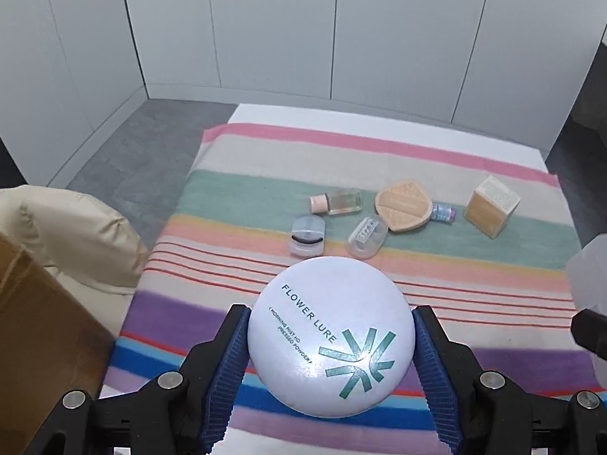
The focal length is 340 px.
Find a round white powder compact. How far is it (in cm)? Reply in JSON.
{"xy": [329, 337], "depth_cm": 10.5}
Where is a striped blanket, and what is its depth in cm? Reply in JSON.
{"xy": [443, 189], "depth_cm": 44.7}
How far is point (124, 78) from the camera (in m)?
1.204
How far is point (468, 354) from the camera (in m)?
0.088
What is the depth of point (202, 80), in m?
1.292
